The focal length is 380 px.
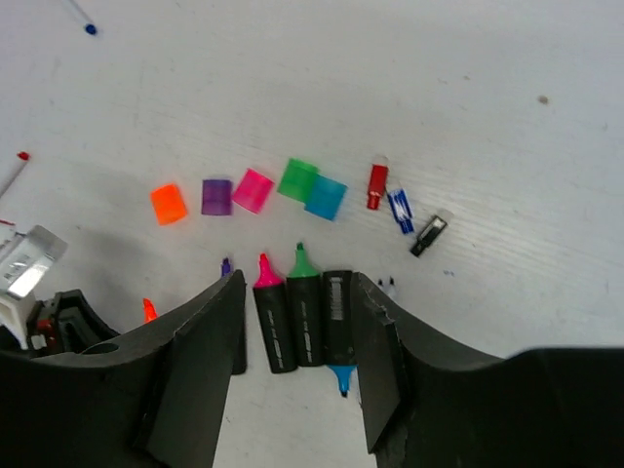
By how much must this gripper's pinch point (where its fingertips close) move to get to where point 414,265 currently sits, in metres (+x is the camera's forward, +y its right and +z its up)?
(0.145, 0.085, -0.003)

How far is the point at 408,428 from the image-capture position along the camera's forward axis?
65 millimetres

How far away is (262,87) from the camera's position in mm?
328

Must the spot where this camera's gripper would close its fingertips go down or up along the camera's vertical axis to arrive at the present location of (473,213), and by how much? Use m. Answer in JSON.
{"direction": "up", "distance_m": 0.036}

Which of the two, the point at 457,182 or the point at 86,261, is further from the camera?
the point at 86,261

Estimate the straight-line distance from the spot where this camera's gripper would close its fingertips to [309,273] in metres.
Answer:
0.153

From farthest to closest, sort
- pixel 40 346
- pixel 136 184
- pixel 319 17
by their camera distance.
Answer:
pixel 136 184
pixel 319 17
pixel 40 346

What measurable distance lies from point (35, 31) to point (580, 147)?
1.696 feet

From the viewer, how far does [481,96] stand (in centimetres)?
28.2

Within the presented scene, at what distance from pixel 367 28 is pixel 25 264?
11.80 inches

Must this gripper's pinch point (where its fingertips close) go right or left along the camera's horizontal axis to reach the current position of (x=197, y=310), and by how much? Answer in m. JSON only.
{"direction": "left", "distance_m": 0.024}

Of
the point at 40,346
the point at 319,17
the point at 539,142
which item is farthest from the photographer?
the point at 319,17

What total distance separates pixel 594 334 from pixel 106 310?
0.411 m

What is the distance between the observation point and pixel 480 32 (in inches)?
11.10

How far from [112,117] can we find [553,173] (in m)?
0.386

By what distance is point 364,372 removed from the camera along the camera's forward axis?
0.113m

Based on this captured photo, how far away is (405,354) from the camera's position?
7.4 centimetres

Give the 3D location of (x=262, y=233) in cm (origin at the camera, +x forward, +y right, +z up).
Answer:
(32.7, -4.2, 0.5)

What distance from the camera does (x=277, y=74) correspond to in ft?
1.065

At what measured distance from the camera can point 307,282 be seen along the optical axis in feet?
0.984

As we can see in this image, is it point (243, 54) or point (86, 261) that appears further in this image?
point (86, 261)

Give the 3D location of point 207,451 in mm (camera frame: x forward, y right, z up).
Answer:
(100, -28, -56)

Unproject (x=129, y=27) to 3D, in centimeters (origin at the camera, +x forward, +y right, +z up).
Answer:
(36.5, -17.7, 20.5)

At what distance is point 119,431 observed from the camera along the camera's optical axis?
0.194 ft

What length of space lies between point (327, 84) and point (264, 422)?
0.290 m

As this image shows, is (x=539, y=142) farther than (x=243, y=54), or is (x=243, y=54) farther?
(x=243, y=54)

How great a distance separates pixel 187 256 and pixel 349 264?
0.148 metres
